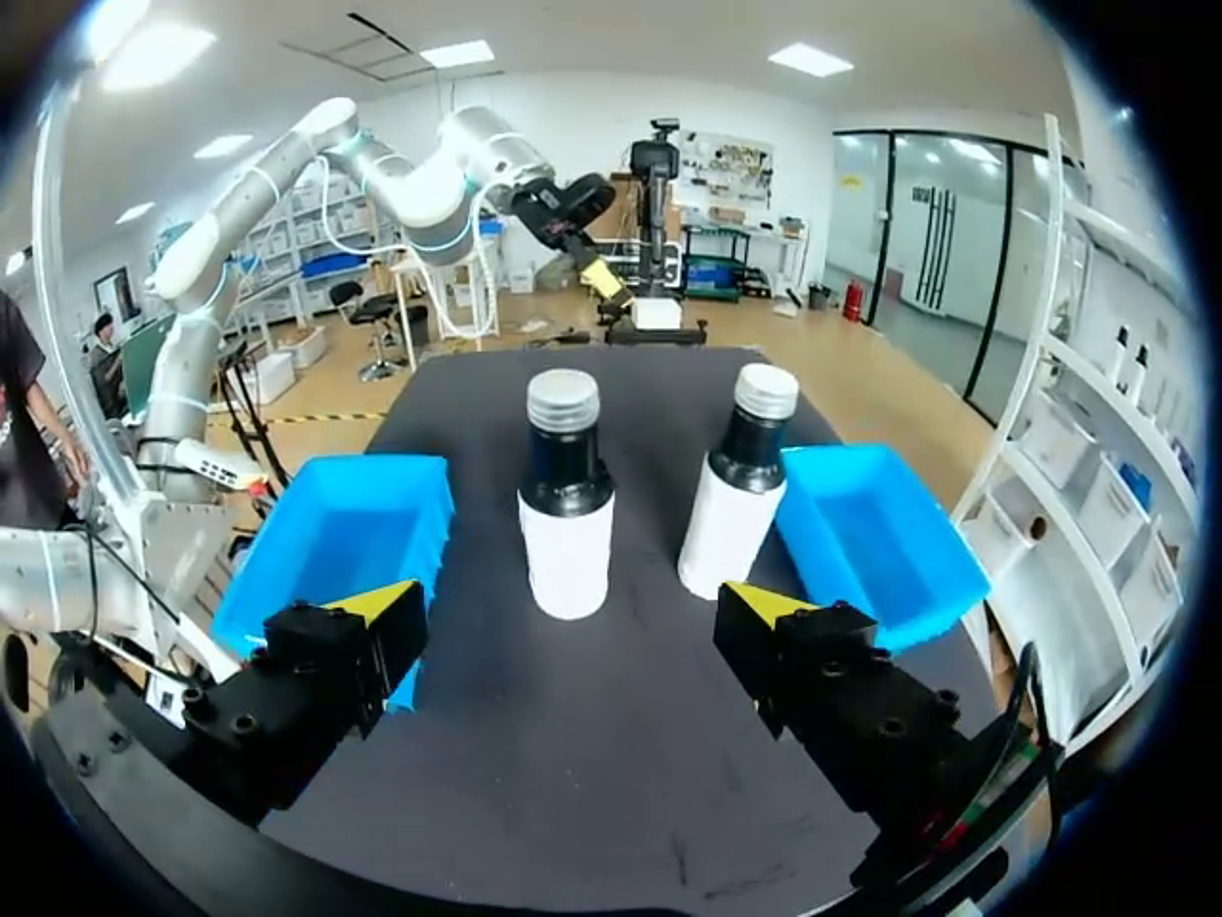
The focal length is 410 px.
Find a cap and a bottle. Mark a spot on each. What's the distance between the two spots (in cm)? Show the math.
Cap: at (562, 396), depth ≈ 21.3 cm
Bottle: at (739, 491), depth ≈ 25.6 cm
Gap in the image plane ≈ 12.8 cm
Depth gap = 25.6 - 21.3 = 4.3 cm
Straight-line distance = √(gap in the image plane² + depth gap²) = √(12.8² + 4.3²) = 13.5 cm
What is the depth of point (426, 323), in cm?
272.7
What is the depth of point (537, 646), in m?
0.291
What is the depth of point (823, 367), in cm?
260.2
